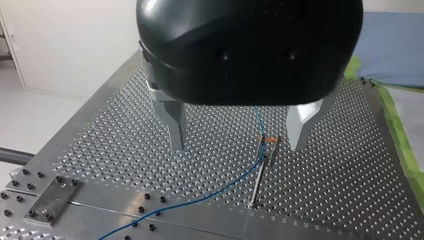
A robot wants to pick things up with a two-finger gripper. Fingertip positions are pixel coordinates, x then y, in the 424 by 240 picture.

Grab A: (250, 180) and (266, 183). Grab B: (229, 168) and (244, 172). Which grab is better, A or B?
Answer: A

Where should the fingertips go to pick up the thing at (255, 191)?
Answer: [[250, 179], [266, 184]]

